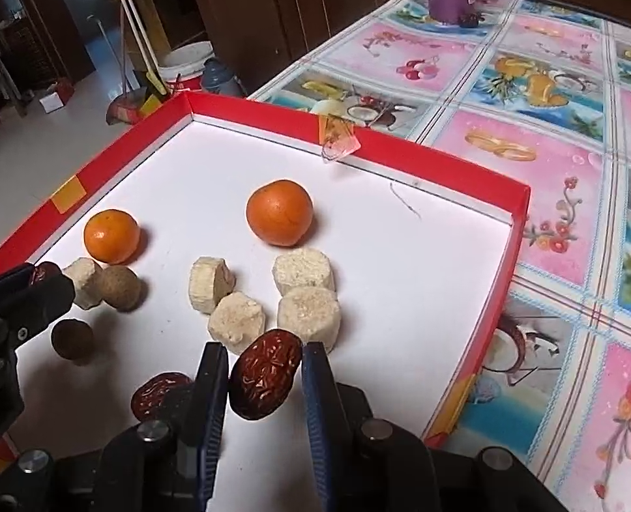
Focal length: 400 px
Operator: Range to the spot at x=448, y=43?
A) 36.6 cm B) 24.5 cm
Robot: A
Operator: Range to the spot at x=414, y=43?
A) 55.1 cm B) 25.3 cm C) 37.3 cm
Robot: C
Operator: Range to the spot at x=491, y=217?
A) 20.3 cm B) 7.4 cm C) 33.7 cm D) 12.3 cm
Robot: A
